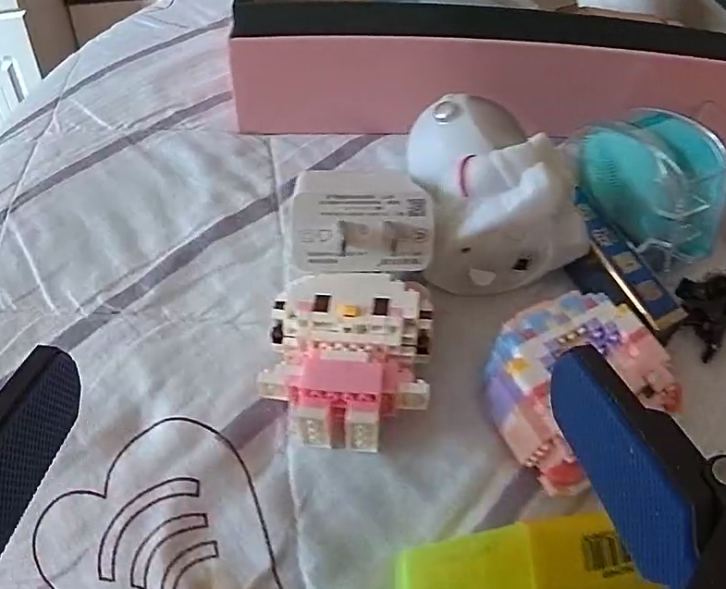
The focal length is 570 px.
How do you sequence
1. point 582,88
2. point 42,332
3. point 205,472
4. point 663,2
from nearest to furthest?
point 205,472, point 42,332, point 582,88, point 663,2

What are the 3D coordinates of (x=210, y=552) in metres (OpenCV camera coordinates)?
(-0.035, 0.065, 0.128)

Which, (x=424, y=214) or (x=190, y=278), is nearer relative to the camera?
(x=424, y=214)

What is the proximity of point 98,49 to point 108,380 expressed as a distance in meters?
0.21

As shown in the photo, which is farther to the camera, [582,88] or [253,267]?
[582,88]

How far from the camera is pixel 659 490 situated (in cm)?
7.4

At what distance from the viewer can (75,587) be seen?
0.12 metres

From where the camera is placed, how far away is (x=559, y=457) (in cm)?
13.3

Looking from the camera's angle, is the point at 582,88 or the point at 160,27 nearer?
the point at 582,88

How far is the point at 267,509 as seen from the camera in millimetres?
135

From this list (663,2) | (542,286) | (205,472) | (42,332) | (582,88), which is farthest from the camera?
(663,2)

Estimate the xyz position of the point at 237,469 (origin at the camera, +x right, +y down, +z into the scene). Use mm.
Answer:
(-31, 46, 141)

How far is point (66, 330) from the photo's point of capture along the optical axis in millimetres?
161

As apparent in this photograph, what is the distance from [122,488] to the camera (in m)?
0.13

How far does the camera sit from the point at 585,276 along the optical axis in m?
0.18

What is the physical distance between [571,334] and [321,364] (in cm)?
6.7

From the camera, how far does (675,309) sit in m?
0.16

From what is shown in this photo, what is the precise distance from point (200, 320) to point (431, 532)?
91 millimetres

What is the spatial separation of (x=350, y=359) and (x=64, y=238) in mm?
115

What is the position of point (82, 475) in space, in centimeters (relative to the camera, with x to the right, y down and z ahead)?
(-7.2, 5.2, 13.4)

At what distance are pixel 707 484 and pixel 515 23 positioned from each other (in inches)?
7.13

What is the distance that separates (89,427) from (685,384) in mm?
178

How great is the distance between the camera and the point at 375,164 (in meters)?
0.22
